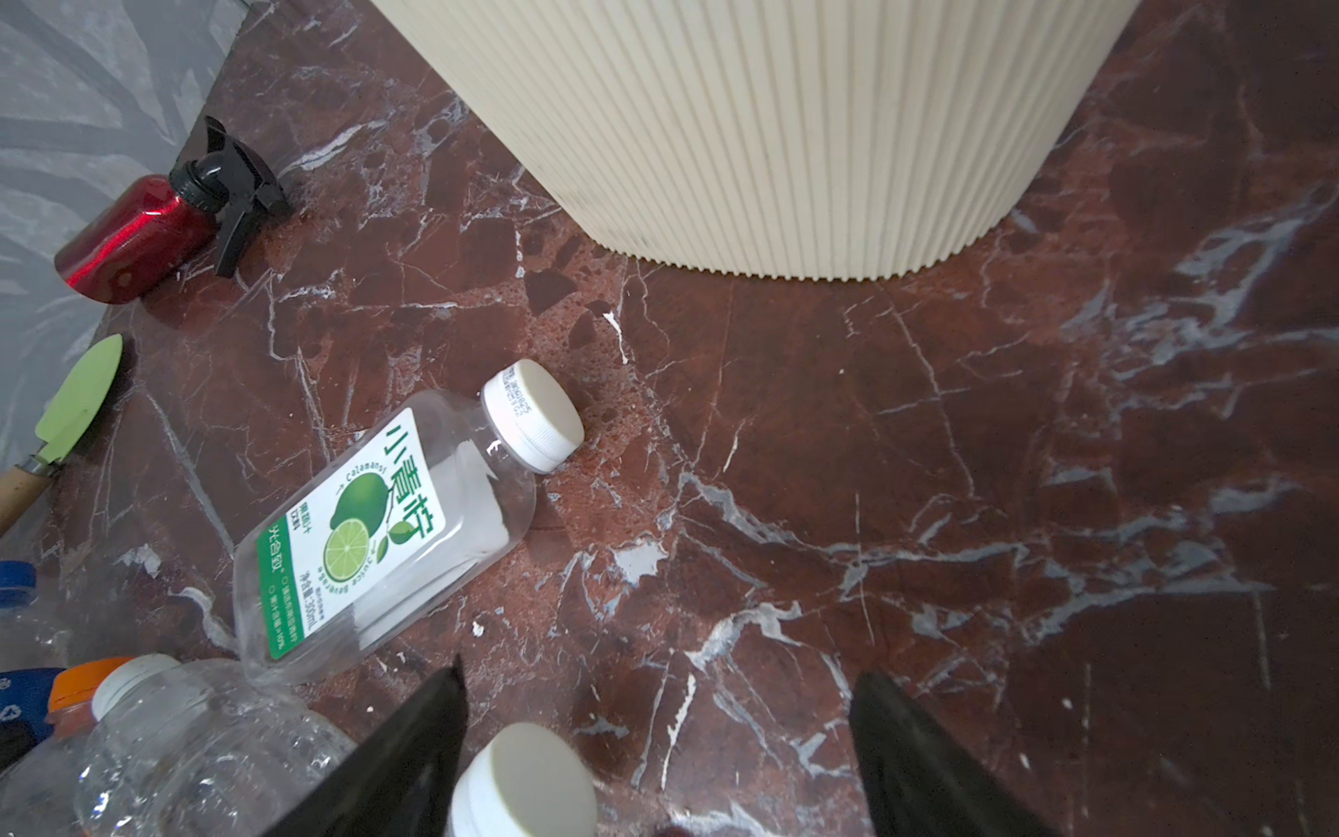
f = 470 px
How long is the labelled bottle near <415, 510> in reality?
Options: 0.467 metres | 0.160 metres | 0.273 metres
0.160 metres
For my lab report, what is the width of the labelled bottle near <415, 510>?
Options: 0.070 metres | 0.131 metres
0.070 metres
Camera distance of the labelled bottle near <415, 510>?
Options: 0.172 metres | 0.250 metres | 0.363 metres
0.172 metres
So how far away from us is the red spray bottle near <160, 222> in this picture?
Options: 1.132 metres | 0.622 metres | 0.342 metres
0.342 metres
